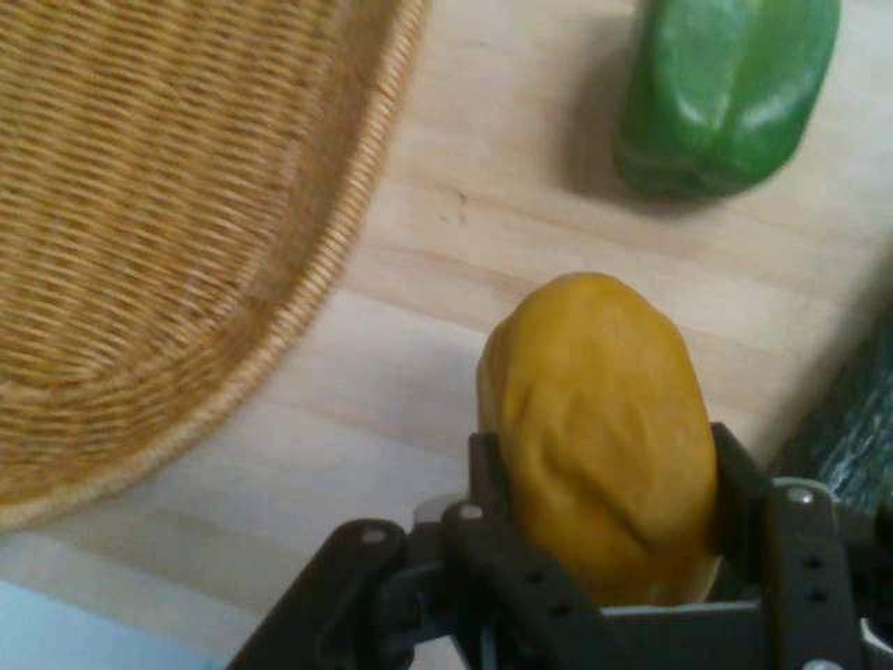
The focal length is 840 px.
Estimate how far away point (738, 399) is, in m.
0.307
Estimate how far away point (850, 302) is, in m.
0.310
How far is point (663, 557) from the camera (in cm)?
15.1
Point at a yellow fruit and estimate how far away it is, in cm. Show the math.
Location: (590, 401)
Edge pixels: (509, 481), (705, 411)
Size in the image = sqrt((705 - 509)^2 + (481 - 411)^2) = 208 px
Real size ≈ 4.1 cm
Distance = focal length * real size / size in the image = 840 * 4.1 / 208 = 16.6 cm
